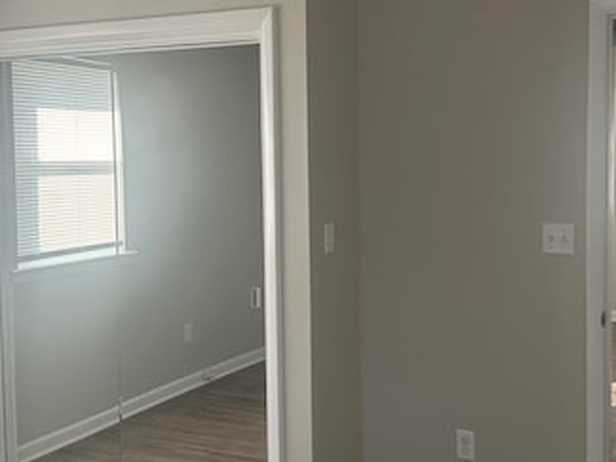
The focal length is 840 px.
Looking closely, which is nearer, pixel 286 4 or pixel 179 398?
pixel 286 4

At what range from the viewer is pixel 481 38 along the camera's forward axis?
10.3 ft

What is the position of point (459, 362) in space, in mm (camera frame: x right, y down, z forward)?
(603, 521, 3318)

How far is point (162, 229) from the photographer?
145 inches

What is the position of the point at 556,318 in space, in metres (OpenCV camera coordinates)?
(0.93, 0.33, 3.12)

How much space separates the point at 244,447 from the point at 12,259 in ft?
4.72

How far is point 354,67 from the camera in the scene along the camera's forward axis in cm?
337

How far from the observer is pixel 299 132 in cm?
307

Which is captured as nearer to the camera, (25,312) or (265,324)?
(265,324)

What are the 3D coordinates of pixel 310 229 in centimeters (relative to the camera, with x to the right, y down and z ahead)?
(1, -1, 310)

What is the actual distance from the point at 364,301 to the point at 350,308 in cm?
9

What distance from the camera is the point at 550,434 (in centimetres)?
318

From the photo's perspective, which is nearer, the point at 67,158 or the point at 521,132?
the point at 521,132

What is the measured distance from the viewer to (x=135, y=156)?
145 inches

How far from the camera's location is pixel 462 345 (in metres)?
3.30

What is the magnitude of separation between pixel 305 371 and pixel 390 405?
0.50 m

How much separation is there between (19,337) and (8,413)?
0.36 m

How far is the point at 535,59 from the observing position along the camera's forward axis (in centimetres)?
306

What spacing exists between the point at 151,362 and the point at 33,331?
67 centimetres

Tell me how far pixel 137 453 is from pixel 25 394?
697mm

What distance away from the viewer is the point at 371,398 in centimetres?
350
